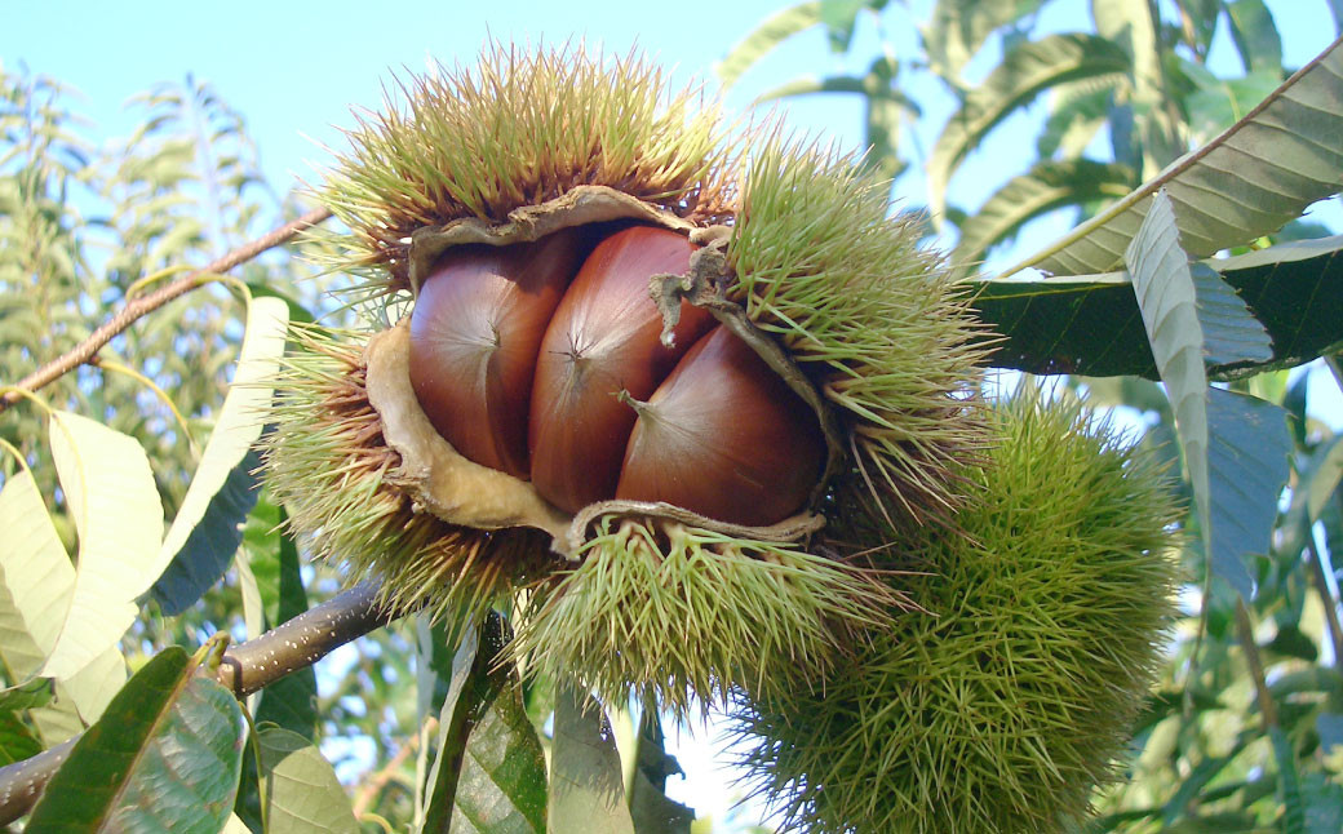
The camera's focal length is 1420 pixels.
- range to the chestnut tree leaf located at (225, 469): 19.9 centimeters
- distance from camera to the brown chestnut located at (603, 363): 16.7 centimeters
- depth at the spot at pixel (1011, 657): 16.7 centimeters
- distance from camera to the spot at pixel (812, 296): 16.1 centimeters
